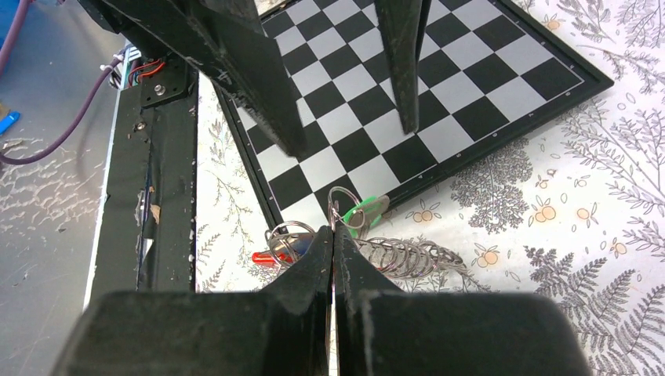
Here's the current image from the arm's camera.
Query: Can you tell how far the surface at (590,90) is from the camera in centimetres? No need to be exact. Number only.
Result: 28
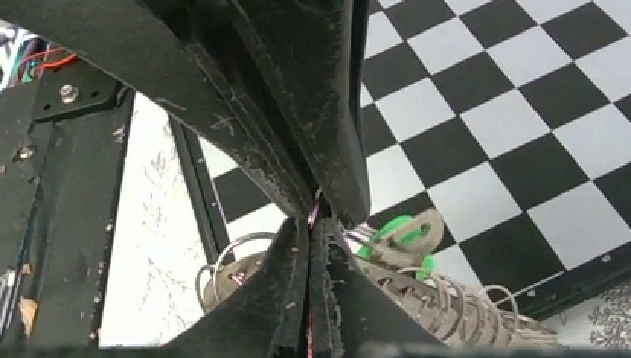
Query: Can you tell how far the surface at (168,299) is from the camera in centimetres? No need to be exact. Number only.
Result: 38
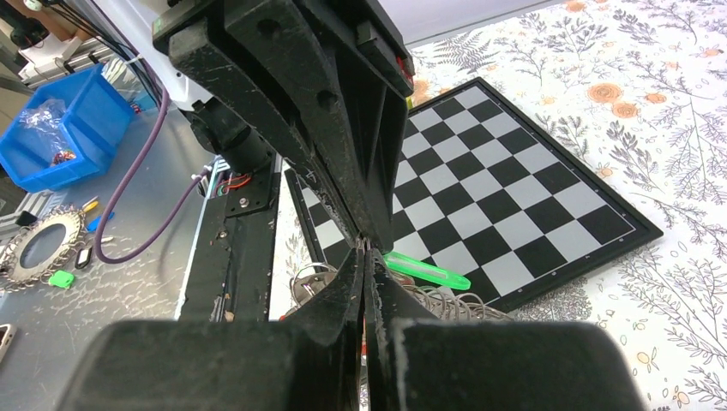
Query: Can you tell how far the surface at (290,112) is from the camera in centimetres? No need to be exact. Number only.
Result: 15
